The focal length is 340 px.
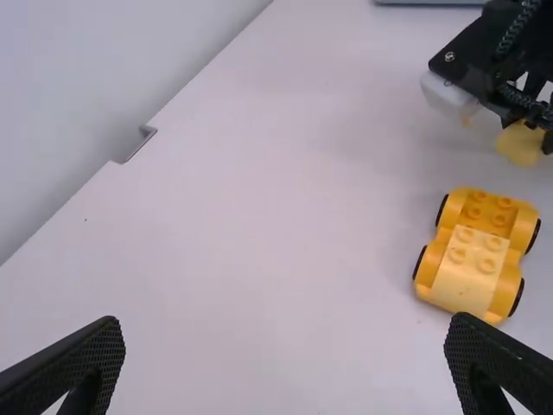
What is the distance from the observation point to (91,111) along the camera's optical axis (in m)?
0.416

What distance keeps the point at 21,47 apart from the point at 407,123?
40.1cm

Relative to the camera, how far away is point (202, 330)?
0.263 m

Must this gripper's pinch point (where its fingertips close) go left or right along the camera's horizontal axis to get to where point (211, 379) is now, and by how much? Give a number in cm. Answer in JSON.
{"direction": "left", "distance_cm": 5.2}

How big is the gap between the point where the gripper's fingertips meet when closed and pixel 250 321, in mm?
173

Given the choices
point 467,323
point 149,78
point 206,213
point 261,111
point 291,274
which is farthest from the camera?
point 149,78

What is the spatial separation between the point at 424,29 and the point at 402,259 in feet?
1.064

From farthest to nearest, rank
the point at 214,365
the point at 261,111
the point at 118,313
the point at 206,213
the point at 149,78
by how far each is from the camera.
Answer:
the point at 149,78 > the point at 261,111 > the point at 206,213 > the point at 118,313 > the point at 214,365

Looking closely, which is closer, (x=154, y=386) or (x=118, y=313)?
(x=154, y=386)

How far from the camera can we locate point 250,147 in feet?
1.226

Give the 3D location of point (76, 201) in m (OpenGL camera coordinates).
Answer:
(-0.246, 0.011, -0.397)

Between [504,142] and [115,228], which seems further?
[115,228]

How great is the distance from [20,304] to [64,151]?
182 millimetres

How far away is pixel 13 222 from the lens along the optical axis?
384 mm

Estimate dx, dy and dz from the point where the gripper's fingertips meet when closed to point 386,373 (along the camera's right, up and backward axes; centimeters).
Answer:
(6.5, -7.0, -12.0)

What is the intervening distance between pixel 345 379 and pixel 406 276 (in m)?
0.085

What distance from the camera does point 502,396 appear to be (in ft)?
0.263

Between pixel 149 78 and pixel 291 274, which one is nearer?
pixel 291 274

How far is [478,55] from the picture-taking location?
0.641ft

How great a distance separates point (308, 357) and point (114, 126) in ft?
1.271

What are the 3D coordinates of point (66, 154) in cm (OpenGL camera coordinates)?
(-26.6, 6.9, -40.8)

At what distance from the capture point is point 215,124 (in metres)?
0.414

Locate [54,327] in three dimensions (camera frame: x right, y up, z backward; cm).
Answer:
(-20.6, -10.5, -30.1)

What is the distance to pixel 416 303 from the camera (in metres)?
0.235

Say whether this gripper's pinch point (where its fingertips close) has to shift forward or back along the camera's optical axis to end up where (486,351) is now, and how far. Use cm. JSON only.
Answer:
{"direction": "back", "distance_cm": 1.8}

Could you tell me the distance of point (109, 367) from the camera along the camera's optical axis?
0.088 metres

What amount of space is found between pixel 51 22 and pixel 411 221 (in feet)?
1.372
